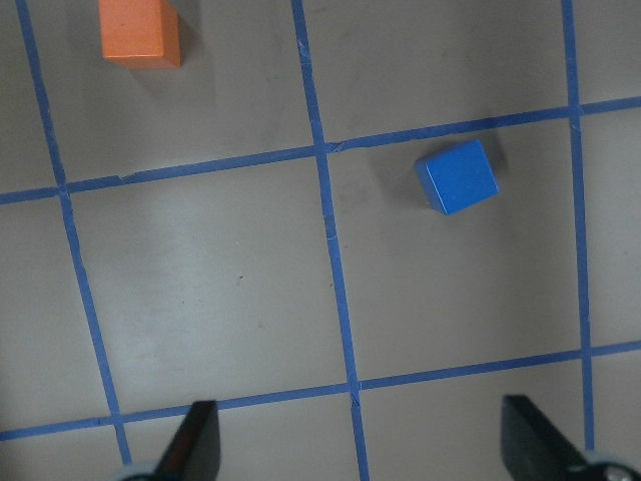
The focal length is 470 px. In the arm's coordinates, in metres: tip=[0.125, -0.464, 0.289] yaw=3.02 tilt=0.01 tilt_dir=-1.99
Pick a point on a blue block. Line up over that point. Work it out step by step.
Blue block: at (457, 177)
Going straight down, the gripper lands at: (335, 268)
Error right in the image: about 0.103 m
Error up in the image: about 0.083 m
Image right, in the arm's axes = (cos(yaw), sin(yaw)) = (cos(3.02), sin(3.02)) = (-0.993, 0.121)
Image up, in the arm's axes = (-sin(yaw), cos(yaw)) = (-0.121, -0.993)
Move = error right * image right + error up * image up = 0.103 * (-0.993, 0.121) + 0.083 * (-0.121, -0.993) = (-0.112, -0.070) m
Target = tip + move = (0.125, -0.464) + (-0.112, -0.070) = (0.013, -0.534) m
Distance to move = sqrt((-0.112)^2 + (-0.070)^2) = 0.132 m
Already lined up (within 0.02 m)? 0.132 >= 0.02, so no
